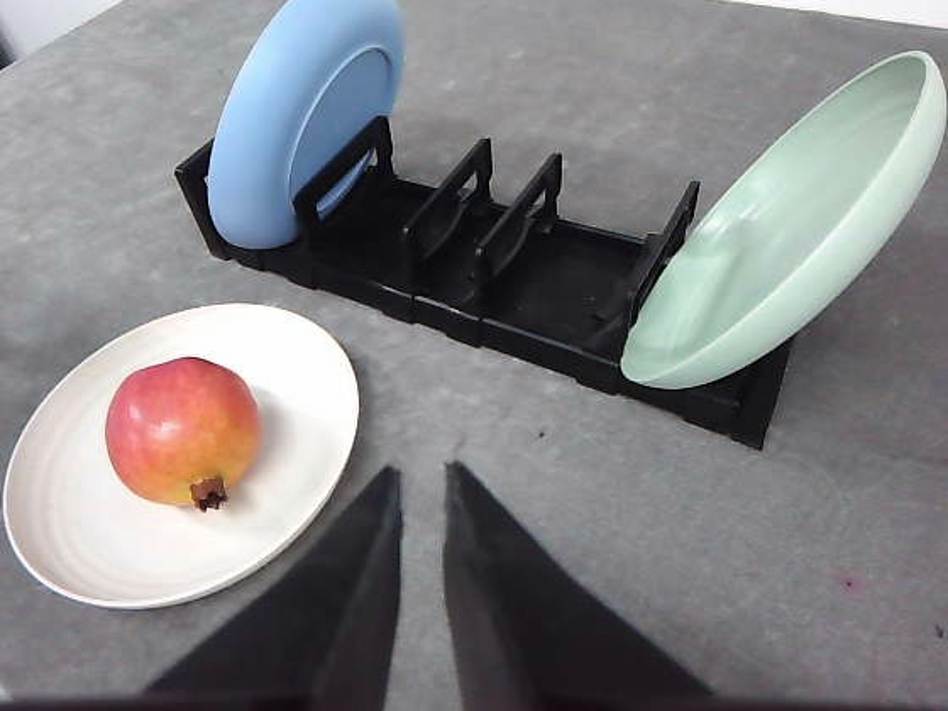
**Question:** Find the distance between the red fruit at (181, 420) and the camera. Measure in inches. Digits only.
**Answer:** 15.2

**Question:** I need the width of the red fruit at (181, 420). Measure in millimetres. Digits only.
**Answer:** 79

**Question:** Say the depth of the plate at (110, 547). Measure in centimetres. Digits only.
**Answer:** 41.2

